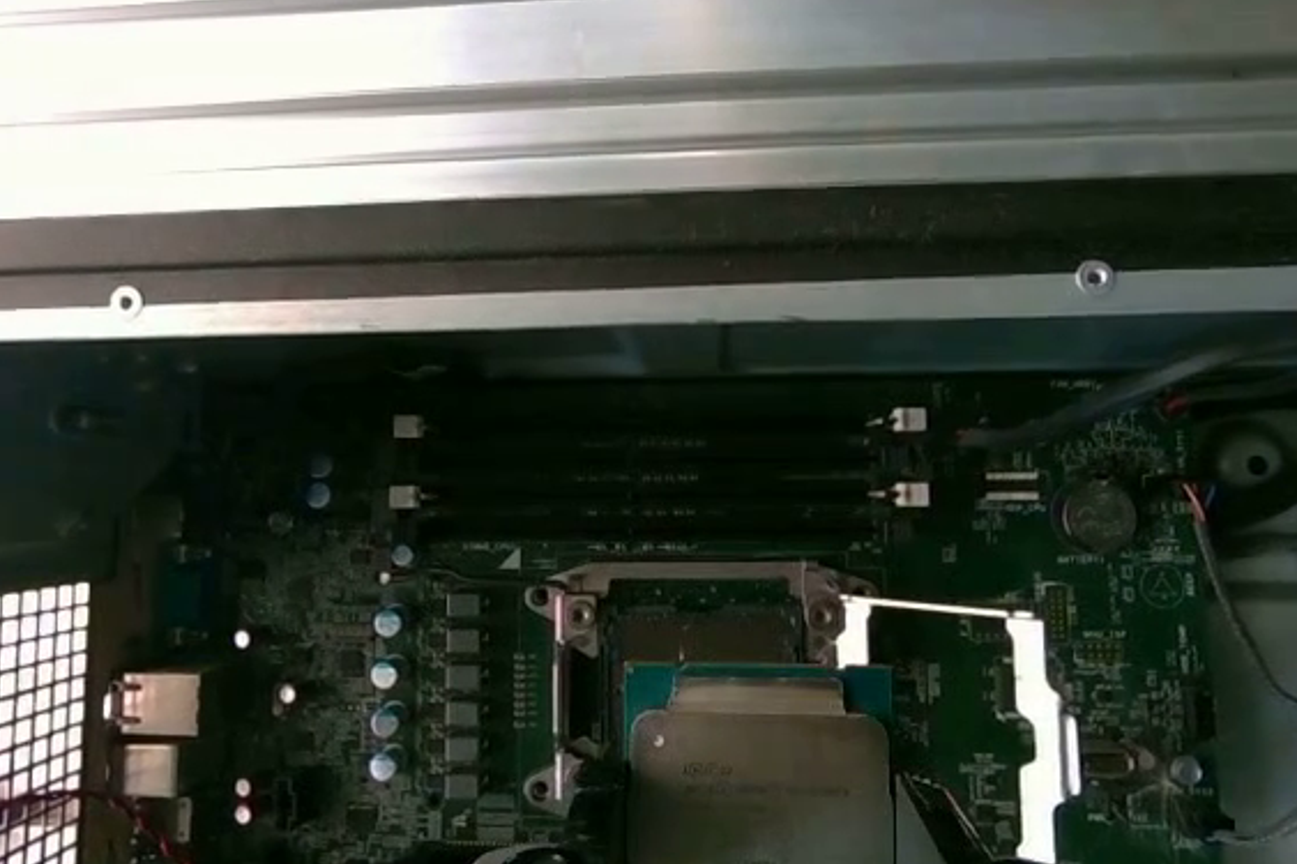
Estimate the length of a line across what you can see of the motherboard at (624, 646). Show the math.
Actual span: about 30.0 cm
Edge pixels: (169, 646), (1203, 646)
Apparent span = 1203 - 169 = 1034 px
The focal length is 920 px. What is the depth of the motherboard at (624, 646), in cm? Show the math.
Depth = focal length * actual span / apparent span = 920 * 30.0 / 1034 = 26.7 cm
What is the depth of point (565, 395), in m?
0.278
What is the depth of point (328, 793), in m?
0.271
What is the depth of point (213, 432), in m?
0.287
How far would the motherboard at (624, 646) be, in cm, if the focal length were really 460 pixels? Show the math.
Depth = focal length * actual span / apparent span = 460 * 30.0 / 1034 = 13.3 cm
